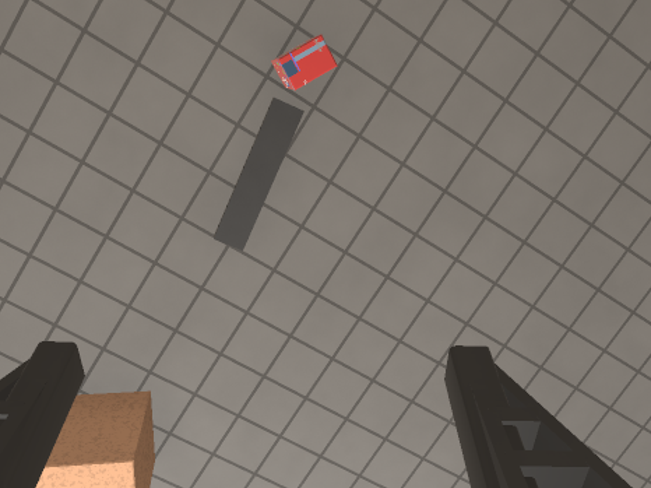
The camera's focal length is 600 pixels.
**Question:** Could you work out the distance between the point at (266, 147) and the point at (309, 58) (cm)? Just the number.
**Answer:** 8.3

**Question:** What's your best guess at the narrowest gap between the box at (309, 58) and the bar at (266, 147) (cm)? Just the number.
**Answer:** 0.9

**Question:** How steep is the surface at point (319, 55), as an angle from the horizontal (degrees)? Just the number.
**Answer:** 0

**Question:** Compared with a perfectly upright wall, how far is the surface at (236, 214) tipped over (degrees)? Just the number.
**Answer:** 90

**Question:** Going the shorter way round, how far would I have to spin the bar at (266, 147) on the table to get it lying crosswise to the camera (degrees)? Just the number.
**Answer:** 65

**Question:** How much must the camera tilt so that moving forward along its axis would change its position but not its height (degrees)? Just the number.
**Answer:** 72

